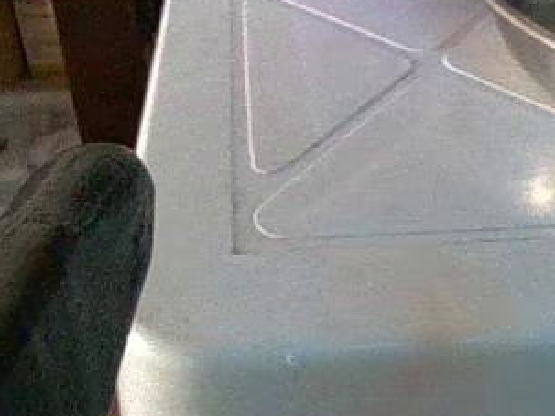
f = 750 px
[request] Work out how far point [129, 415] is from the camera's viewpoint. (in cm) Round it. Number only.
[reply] 17
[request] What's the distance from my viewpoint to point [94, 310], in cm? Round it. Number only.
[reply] 8
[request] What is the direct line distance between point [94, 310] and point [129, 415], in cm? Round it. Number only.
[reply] 10
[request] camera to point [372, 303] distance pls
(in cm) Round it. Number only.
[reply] 16
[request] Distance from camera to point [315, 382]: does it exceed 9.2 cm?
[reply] Yes
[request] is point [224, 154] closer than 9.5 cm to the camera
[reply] No
